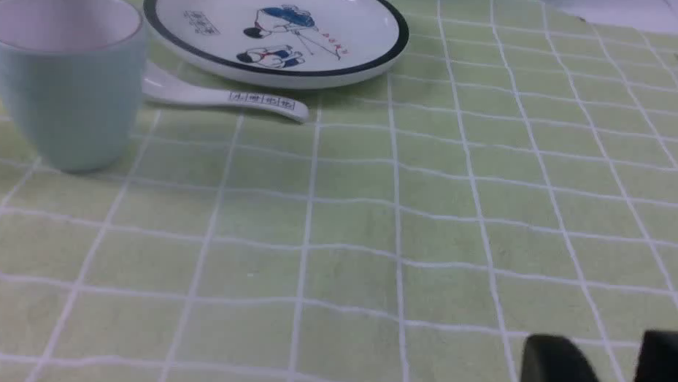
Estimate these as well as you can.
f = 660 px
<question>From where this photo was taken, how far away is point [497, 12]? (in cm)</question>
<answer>58.3</answer>
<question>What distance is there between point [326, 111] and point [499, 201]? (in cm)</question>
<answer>12.4</answer>
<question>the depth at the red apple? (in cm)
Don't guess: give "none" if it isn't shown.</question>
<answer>none</answer>
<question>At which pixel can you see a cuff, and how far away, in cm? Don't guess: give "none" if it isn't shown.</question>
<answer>none</answer>
